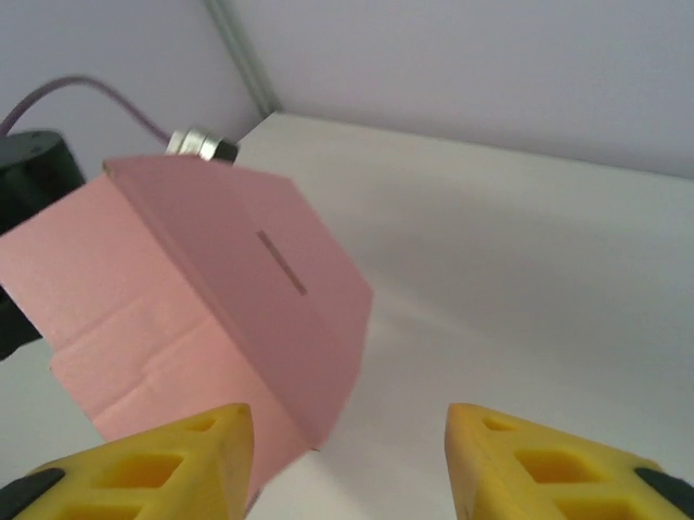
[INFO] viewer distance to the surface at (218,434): 7 cm
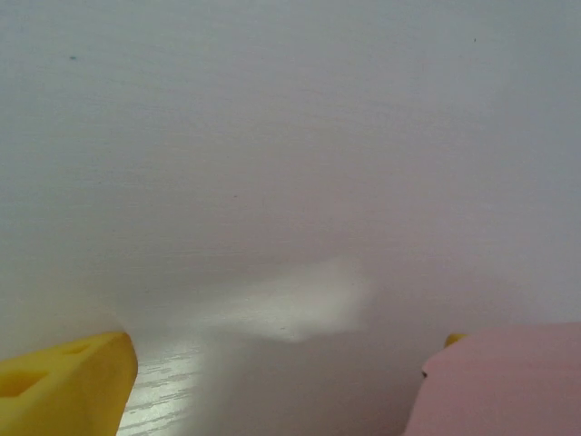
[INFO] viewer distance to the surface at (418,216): 14 cm
